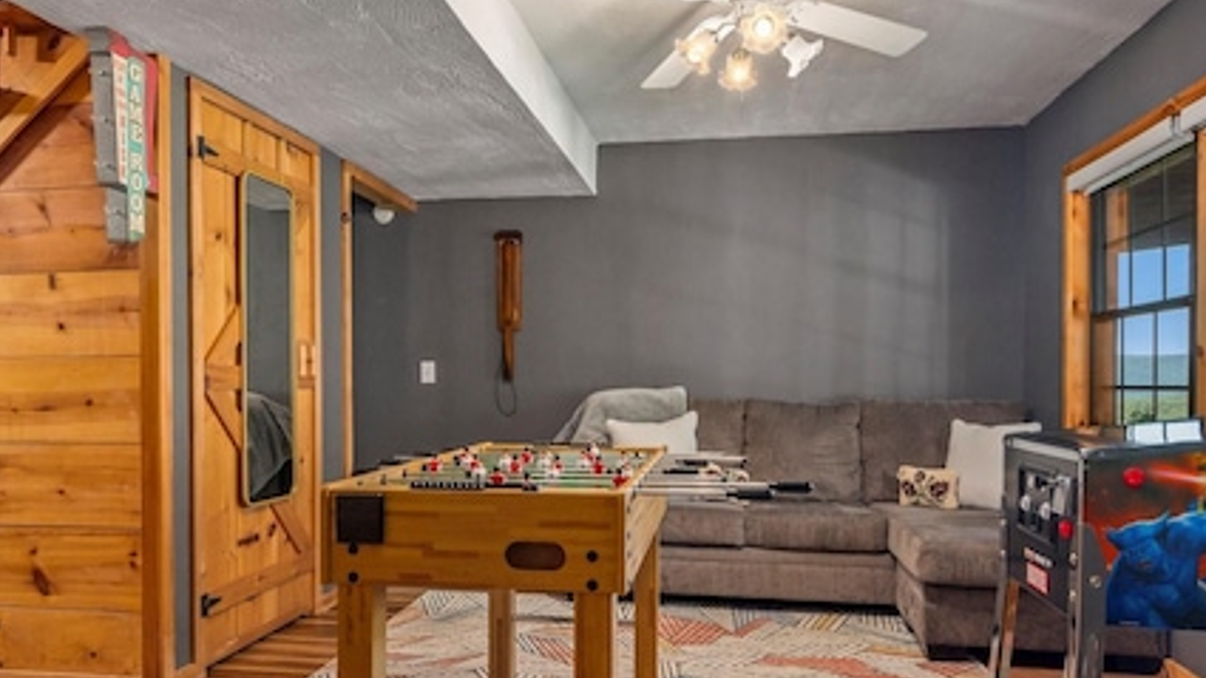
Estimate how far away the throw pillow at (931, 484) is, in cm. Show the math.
Endpoints: (897, 485), (958, 489)
Physical size ≈ 29.4 cm
Apparent size = √((958 - 897)² + (489 - 485)²) = 61 px
Focal length ≈ 790 px
Depth = focal length · physical size / apparent size = 790 · 29.4 / 61 = 380.8 cm
